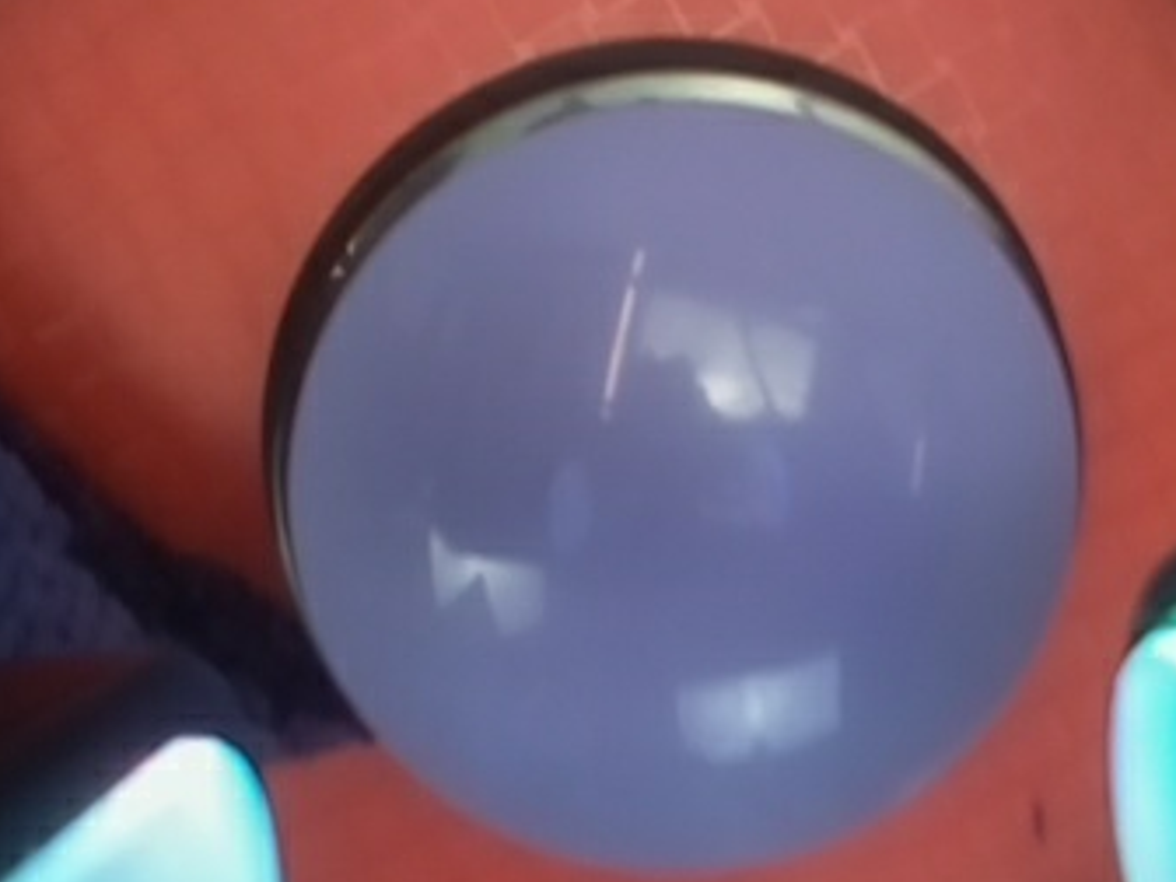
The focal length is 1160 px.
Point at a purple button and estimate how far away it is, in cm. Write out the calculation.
Position in the image: (677, 498)
Opposite edges: (560, 67), (785, 854)
Size in pixels = √((785 - 560)² + (854 - 67)²) = 819 px
Real size ≈ 7.6 cm
Depth = focal length · real size / size in pixels = 1160 · 7.6 / 819 = 10.8 cm
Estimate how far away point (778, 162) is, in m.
0.101
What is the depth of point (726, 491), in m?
0.099
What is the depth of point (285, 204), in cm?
12.7
